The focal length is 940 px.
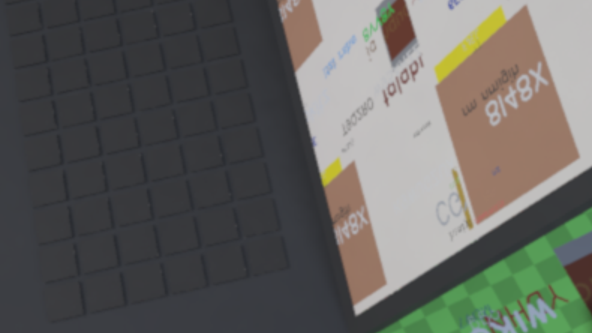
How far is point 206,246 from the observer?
0.438 metres

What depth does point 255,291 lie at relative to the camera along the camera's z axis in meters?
0.429

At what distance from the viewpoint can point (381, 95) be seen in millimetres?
396

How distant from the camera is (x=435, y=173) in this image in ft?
1.195

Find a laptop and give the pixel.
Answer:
(216, 96)

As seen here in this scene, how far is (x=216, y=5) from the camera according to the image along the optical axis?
0.486 m

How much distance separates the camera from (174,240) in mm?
439
